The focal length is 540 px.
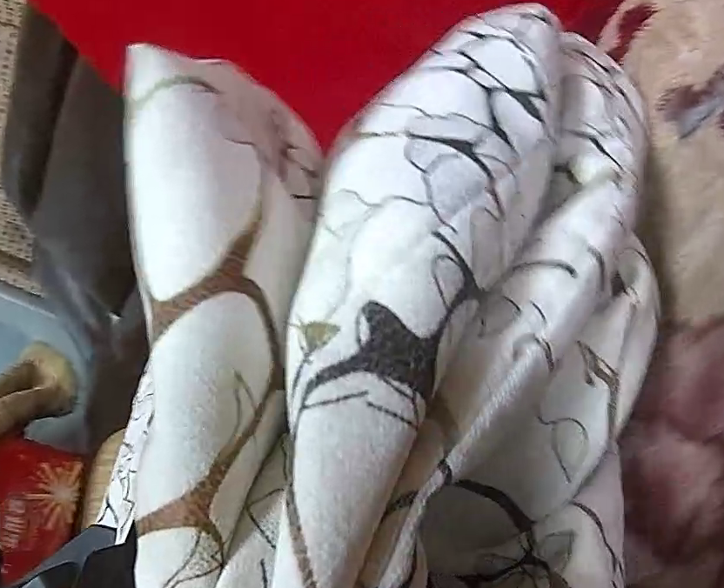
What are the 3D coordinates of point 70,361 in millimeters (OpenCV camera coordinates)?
(-555, 122, 909)

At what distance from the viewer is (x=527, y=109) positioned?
0.10 meters

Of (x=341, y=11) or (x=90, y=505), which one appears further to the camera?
(x=90, y=505)

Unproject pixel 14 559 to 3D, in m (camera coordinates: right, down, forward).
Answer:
(-0.541, 0.422, 0.642)

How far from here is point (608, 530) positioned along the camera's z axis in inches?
3.88

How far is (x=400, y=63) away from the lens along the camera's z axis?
36.6 centimetres

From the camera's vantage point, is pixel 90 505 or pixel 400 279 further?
pixel 90 505

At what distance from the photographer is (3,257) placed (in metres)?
1.16

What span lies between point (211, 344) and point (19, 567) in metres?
0.87

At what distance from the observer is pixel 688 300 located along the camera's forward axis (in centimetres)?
12.8

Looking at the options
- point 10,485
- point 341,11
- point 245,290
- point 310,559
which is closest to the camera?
point 310,559

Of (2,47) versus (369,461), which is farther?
(2,47)

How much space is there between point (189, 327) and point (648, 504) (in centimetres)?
11.8

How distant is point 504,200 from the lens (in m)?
0.09

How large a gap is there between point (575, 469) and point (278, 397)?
6.3cm

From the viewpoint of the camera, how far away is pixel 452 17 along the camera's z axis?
0.33 metres

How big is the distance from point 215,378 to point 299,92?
380 millimetres

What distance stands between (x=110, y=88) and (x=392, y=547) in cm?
62.8

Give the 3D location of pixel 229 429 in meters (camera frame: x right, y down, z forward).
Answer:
(-0.020, 0.021, 0.078)

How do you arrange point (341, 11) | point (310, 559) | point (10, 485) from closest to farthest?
point (310, 559) → point (341, 11) → point (10, 485)

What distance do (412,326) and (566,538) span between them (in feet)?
0.20

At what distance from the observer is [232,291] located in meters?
0.08

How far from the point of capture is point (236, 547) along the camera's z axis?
74mm
